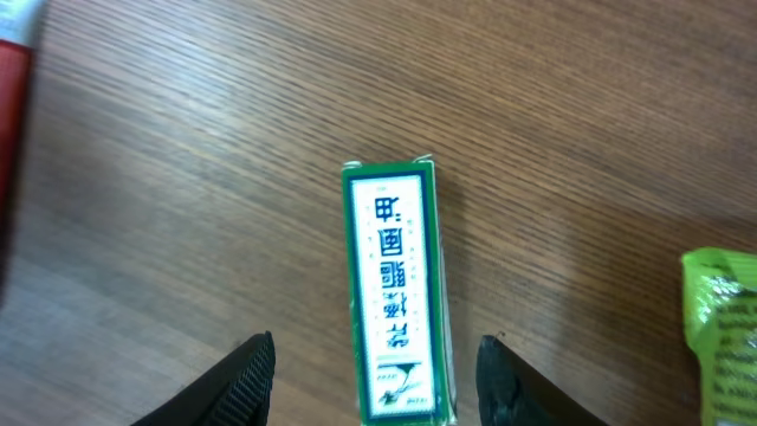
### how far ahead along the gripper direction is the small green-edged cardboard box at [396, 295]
The small green-edged cardboard box at [396, 295] lies ahead of the gripper tips, along the gripper axis, by 33 millimeters.

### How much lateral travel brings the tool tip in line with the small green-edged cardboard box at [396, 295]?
The left/right gap between the gripper fingers and the small green-edged cardboard box at [396, 295] measures 7 millimeters to the right.

